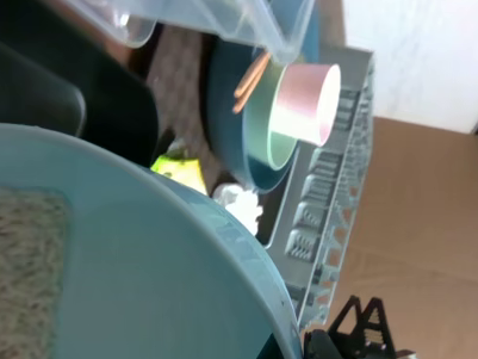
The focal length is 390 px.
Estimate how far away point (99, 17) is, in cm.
19.6
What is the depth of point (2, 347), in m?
0.123
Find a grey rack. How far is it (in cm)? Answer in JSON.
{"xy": [306, 247], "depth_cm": 52.5}
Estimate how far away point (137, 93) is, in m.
0.193
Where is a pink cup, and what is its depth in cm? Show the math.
Position in the image: (306, 101)
Edge pixels: (296, 139), (317, 64)
Apparent size = √((317 - 296)² + (139 - 64)²) = 78 px
True size ≈ 6.9 cm
Distance = focal length × true size / apparent size = 390 × 6.9 / 78 = 34.5 cm
